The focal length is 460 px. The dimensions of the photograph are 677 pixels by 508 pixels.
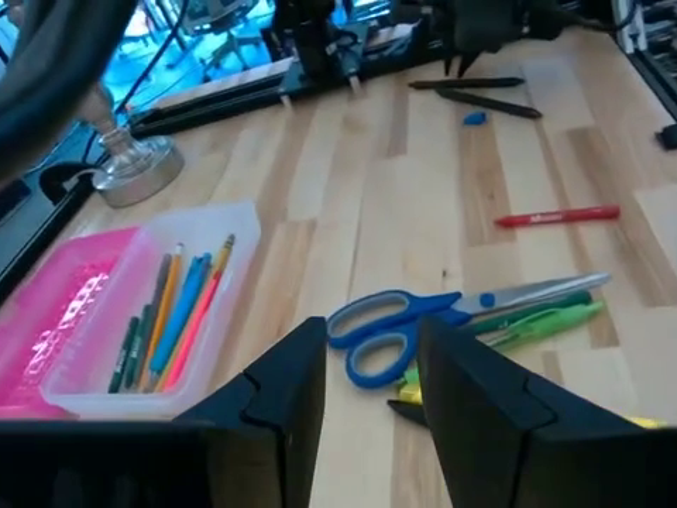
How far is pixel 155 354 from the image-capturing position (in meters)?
0.367

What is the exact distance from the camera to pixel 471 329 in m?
0.304

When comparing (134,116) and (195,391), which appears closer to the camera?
(195,391)

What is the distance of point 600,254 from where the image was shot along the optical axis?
12.59 inches

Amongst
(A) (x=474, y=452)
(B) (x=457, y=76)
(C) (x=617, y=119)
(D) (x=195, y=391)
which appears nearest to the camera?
(A) (x=474, y=452)

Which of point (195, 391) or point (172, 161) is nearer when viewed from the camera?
point (195, 391)

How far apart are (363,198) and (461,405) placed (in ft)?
1.264

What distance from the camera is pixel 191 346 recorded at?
1.211 feet

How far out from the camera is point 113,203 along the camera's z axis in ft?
2.026

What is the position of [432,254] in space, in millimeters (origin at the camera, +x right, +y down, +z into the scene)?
(76, 1, 371)

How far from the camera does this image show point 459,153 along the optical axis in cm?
45.9

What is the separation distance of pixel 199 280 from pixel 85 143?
18.43 inches

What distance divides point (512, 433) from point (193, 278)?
1.293 feet

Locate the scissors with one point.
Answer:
(442, 313)

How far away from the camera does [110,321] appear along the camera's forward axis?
0.406 metres

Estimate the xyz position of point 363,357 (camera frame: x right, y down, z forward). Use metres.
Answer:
(0.017, 0.072, 0.318)

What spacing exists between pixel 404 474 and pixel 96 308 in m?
0.299

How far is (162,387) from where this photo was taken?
1.137 feet
